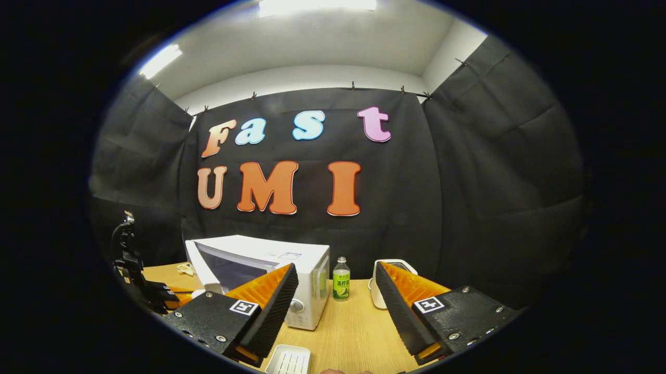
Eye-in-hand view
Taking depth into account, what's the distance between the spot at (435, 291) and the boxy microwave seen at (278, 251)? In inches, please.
Around 17.2 inches.

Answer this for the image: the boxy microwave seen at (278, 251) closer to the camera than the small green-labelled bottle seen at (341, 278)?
yes

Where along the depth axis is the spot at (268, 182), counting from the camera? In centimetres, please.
I'd say 81.0 centimetres.

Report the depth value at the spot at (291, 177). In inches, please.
Around 32.0 inches.

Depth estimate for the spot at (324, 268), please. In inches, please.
Looks like 18.0 inches.

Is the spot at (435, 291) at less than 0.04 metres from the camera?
no

